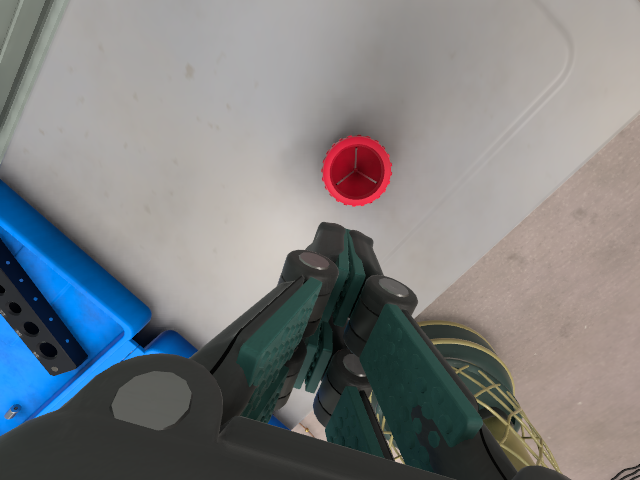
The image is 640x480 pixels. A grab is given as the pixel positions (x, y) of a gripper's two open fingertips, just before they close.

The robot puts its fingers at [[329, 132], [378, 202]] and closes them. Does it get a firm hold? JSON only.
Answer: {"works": true}

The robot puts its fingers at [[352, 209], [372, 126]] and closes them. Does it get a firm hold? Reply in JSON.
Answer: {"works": true}

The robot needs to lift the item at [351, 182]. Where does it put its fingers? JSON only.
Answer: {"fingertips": [[317, 191], [393, 141]]}

